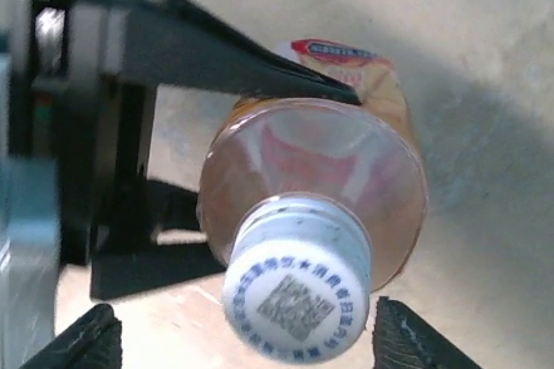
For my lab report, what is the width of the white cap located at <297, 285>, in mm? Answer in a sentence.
To fit around the white cap located at <297, 285>, the fingers should spread 28 mm.
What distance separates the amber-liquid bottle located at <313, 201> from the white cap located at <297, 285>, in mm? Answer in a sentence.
The real-world distance between the amber-liquid bottle located at <313, 201> and the white cap located at <297, 285> is approximately 21 mm.
